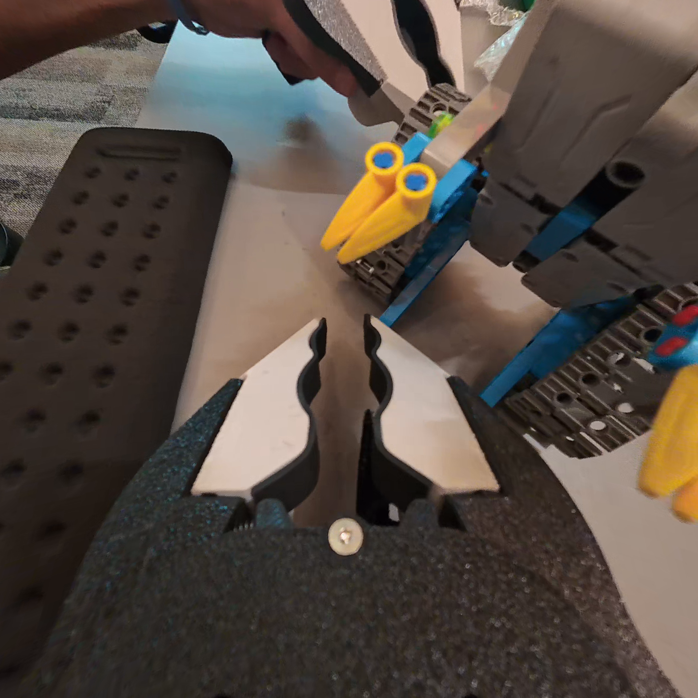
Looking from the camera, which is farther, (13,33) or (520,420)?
(13,33)

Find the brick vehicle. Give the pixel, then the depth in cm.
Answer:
(529,196), 7.6 cm

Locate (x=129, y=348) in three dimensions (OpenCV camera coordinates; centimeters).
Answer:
(-10.8, 0.0, 14.4)

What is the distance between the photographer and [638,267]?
0.073m

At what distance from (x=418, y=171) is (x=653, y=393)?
0.099 meters

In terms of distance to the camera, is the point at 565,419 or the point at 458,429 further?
the point at 565,419

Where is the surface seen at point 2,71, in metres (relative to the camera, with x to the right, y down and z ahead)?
(-0.254, -0.203, 0.215)

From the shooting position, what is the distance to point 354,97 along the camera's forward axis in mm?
182

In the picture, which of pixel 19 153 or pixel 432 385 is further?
pixel 19 153

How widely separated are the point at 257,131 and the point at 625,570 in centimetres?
35.2

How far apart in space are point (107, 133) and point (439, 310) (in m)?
0.246

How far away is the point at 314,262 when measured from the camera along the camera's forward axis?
0.190 meters

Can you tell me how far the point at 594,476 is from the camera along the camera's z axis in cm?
15.1

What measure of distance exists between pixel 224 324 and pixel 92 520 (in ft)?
0.343

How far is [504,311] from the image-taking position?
0.599 ft

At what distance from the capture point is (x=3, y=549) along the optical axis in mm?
113

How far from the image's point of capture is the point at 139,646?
40 mm

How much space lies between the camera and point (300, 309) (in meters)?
0.178
